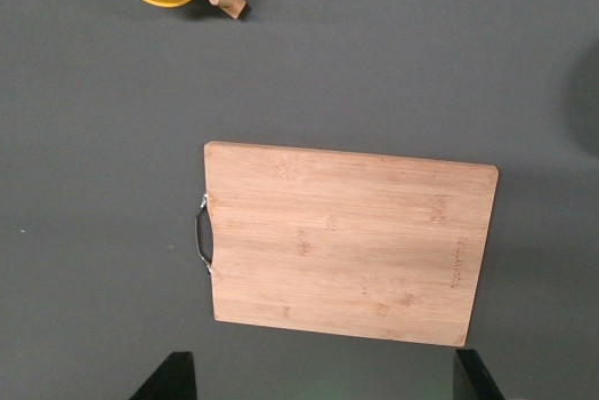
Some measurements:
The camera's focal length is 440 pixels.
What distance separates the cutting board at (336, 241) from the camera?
52.9 centimeters
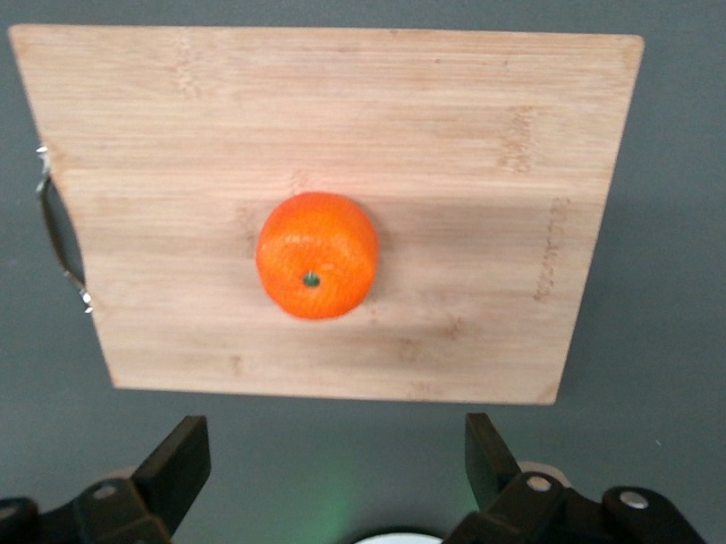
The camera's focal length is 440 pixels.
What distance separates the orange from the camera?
21.9 centimeters
